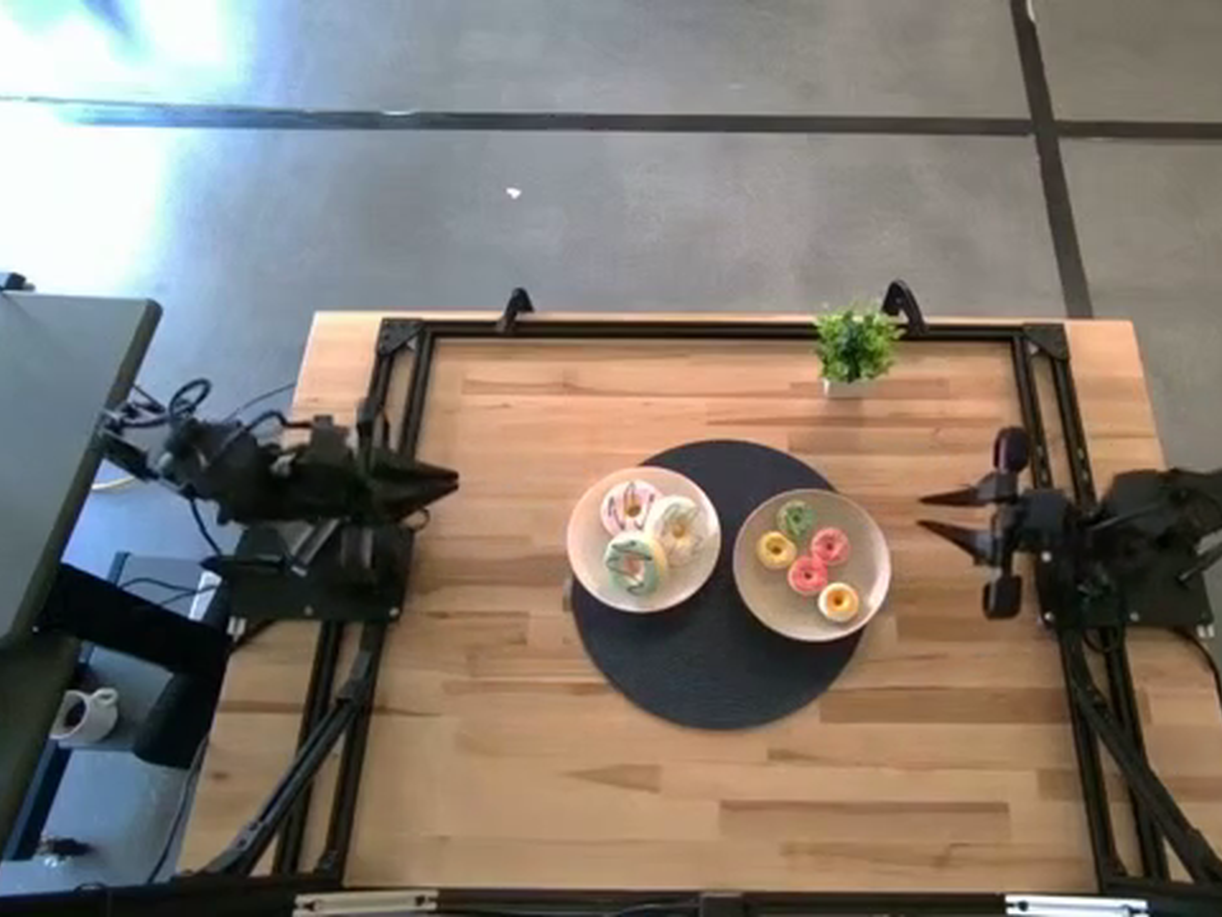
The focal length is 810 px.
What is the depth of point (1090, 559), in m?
0.792
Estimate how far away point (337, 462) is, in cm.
70.9
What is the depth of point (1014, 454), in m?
0.795
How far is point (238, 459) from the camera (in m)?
0.678
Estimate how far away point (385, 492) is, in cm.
75.5
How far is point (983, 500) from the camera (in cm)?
80.0
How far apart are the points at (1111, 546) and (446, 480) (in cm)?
64.7
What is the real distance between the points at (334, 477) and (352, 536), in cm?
5.5
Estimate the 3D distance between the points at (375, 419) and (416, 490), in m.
0.083
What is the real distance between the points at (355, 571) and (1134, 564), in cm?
80.5
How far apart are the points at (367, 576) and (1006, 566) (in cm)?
60.7
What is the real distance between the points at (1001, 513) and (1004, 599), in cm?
9.1
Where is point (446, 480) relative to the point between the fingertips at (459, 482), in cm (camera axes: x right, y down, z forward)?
-1.3, -0.2, 0.0
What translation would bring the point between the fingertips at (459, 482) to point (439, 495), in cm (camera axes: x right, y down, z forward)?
-1.6, 1.2, -1.1
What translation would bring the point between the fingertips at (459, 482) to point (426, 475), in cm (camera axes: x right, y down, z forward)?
-3.0, -0.8, -0.8
